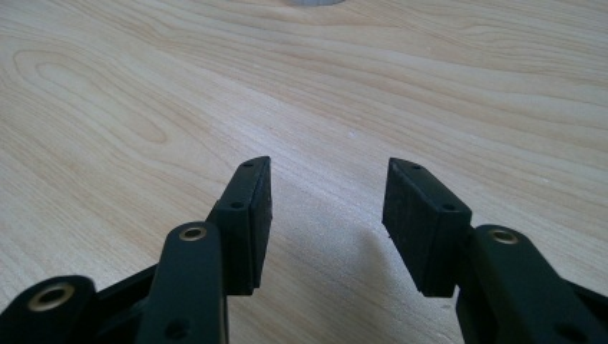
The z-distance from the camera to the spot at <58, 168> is 5.5 in.
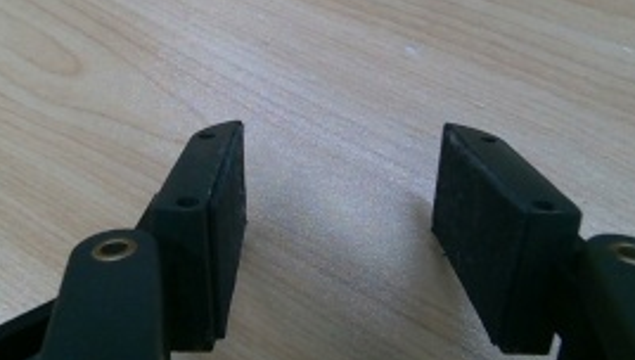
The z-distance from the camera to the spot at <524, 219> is 2.7 in.
